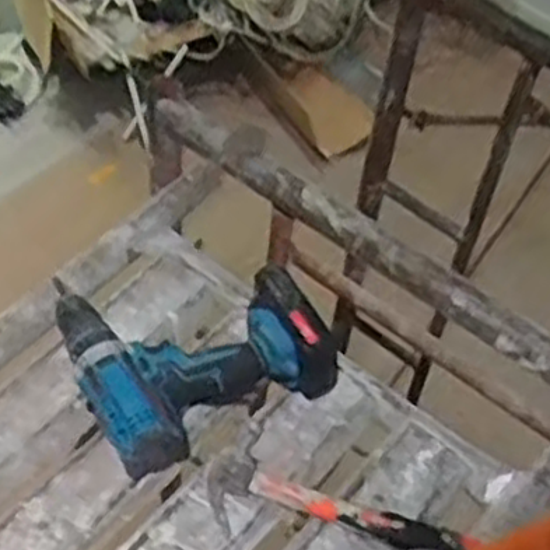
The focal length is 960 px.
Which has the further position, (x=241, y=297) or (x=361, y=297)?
(x=361, y=297)

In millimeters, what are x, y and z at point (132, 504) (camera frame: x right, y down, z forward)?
(-122, 197, 805)

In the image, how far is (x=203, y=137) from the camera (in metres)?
1.088

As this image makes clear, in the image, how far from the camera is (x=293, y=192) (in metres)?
1.057

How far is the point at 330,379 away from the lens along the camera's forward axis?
861 millimetres

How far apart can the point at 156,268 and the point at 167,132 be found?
0.232 m

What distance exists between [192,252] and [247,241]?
0.217 meters

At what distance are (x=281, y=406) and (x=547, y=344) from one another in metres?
0.259

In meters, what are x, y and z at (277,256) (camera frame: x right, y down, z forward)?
(0.003, -0.021, 1.147)

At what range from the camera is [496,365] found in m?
0.970

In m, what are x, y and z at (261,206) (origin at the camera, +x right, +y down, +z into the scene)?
(-0.017, -0.078, 1.106)

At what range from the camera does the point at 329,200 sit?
102.4 centimetres

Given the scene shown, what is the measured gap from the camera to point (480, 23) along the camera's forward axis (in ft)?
4.352

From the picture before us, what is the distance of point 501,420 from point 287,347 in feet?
1.054

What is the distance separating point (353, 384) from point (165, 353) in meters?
0.173

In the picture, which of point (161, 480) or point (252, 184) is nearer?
point (161, 480)

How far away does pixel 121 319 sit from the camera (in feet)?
3.003

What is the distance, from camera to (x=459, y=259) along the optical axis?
1.624 meters

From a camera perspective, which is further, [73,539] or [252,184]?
[252,184]

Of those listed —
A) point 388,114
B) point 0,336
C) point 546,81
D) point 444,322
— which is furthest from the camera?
point 388,114

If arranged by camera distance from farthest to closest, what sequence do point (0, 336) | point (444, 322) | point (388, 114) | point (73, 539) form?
point (388, 114) → point (444, 322) → point (0, 336) → point (73, 539)

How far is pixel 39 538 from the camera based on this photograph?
0.760m

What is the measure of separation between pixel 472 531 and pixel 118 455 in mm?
301
